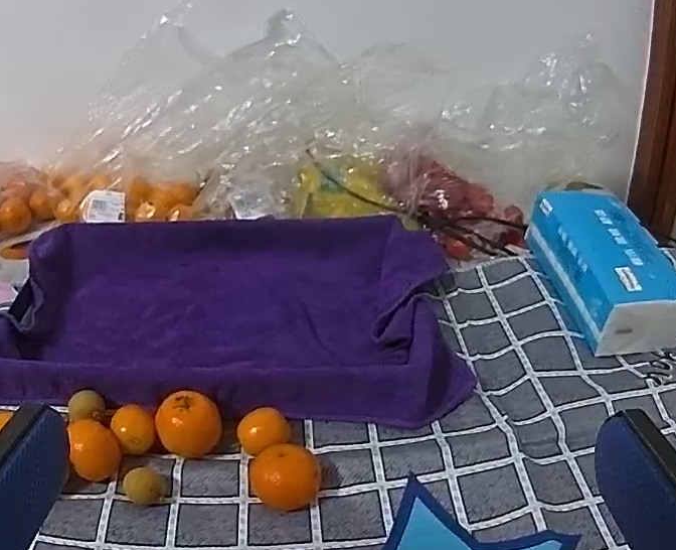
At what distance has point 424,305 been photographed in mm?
465

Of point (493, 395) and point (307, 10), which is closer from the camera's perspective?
point (493, 395)

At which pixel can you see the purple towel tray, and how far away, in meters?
(211, 313), 0.506 meters

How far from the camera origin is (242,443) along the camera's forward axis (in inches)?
15.05

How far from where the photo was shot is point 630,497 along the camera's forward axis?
95 millimetres

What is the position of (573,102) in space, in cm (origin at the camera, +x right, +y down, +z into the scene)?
(24.5, -17.5, 59.2)

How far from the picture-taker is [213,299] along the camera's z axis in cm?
52.4

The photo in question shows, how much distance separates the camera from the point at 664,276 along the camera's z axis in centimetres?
44.1

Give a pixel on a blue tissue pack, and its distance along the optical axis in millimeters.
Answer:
[609, 278], 438 millimeters

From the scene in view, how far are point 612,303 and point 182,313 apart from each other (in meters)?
0.339

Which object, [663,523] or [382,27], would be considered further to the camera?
[382,27]

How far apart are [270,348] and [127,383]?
0.114 meters

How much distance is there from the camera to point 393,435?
40.1cm

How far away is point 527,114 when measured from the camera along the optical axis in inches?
24.03

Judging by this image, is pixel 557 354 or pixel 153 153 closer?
pixel 557 354

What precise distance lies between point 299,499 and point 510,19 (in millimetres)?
552

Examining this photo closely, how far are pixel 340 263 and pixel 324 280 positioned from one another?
0.026 metres

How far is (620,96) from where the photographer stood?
69.2 cm

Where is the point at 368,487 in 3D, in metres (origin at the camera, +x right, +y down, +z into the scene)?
(0.019, 0.130, 0.365)
